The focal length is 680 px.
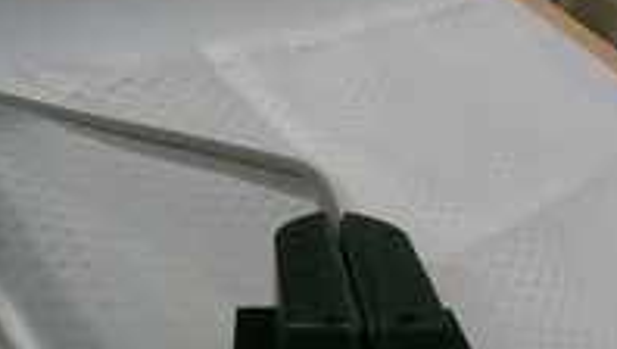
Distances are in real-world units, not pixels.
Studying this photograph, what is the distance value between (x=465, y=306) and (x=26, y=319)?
133mm

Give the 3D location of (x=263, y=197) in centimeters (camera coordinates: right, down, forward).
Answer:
(-1.5, 0.8, 22.4)

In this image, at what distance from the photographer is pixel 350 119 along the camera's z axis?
0.900 feet

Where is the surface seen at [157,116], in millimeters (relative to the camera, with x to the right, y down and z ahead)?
(-53, -20, 237)

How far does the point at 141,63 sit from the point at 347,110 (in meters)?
0.083

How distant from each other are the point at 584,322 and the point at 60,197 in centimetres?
17.7

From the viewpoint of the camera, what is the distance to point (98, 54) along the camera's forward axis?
0.827 feet

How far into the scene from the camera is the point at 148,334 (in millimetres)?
173

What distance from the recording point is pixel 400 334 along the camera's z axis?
3.06 inches

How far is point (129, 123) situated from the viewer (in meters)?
0.228

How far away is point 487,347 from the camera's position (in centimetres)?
20.9

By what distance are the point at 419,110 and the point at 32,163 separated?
16.3cm

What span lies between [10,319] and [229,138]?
0.102 metres

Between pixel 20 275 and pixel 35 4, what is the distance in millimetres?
132

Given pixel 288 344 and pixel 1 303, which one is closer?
pixel 288 344

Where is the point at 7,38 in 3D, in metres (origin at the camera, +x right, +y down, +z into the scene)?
(-0.108, -0.048, 0.242)

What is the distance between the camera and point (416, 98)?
0.304m

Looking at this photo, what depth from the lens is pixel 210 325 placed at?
0.181m

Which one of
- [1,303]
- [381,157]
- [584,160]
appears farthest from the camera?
[584,160]

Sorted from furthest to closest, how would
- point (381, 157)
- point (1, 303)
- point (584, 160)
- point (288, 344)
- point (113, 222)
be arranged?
point (584, 160)
point (381, 157)
point (113, 222)
point (1, 303)
point (288, 344)

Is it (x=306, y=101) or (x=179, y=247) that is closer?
(x=179, y=247)

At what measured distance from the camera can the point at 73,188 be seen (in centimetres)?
20.1

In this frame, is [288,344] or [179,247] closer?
[288,344]
